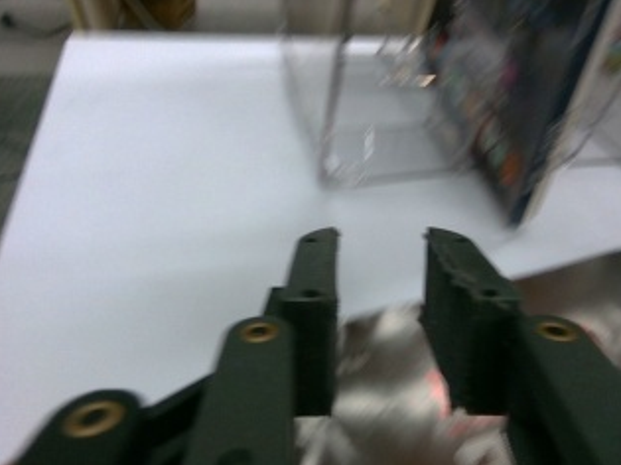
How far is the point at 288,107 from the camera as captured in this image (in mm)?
277

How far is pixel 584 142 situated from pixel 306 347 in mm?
275

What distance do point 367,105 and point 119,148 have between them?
152 millimetres

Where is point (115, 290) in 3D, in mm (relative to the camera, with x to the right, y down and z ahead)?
(-78, 24, 180)

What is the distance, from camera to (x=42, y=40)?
1.540m

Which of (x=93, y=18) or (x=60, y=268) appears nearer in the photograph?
(x=60, y=268)

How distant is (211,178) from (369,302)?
0.347 feet

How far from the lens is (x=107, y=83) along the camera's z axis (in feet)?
0.909

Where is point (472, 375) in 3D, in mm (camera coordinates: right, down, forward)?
(30, 26, 76)

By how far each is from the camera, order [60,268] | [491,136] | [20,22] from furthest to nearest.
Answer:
[20,22] → [491,136] → [60,268]

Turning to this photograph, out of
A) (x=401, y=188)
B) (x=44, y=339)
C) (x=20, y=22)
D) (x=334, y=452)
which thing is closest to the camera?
(x=334, y=452)

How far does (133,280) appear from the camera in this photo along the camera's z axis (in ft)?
0.604

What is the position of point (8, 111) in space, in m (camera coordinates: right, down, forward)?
(-0.846, -0.343, 1.278)

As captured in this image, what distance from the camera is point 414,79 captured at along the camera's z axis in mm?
305

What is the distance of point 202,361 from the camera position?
0.537 ft

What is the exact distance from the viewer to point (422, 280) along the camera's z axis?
193 mm

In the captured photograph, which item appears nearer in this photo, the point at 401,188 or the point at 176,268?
the point at 176,268

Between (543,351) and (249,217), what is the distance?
0.542 feet

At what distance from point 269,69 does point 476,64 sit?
0.147 m

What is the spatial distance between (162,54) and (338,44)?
18.6 centimetres

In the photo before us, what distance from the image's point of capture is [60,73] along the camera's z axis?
0.280 meters

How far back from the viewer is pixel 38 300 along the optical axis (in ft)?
0.575
